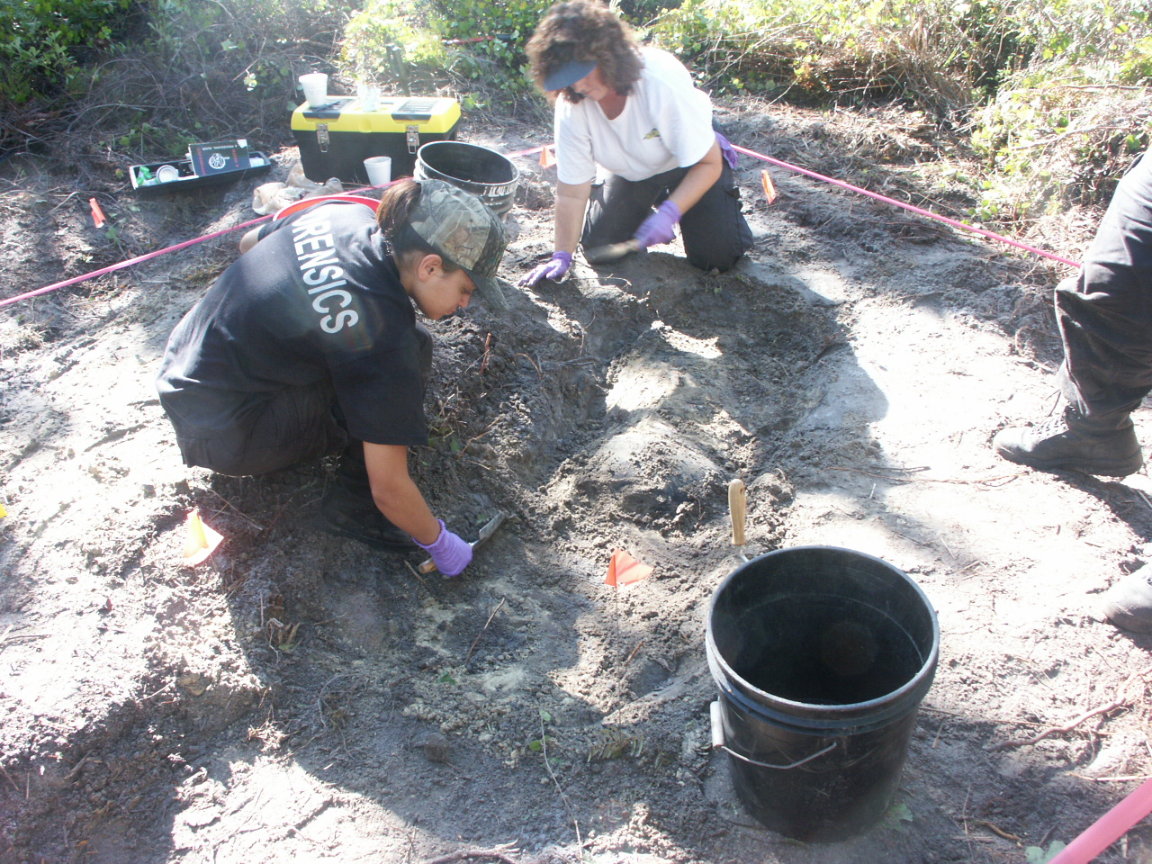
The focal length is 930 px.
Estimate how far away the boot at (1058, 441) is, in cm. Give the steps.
Edge pixels: (994, 438), (1142, 451)
Real size ≈ 32.8 cm
Size in the image = √((1142 − 994)² + (451 − 438)²) = 149 px
Distance from the camera = focal length × real size / size in the image = 930 × 32.8 / 149 = 204.7 cm
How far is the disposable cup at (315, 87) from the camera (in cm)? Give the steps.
Edge pixels: (313, 72), (313, 107)
Real size ≈ 12.8 cm
Size in the image = 107 − 72 = 35 px
Distance from the camera = focal length × real size / size in the image = 930 × 12.8 / 35 = 340.1 cm
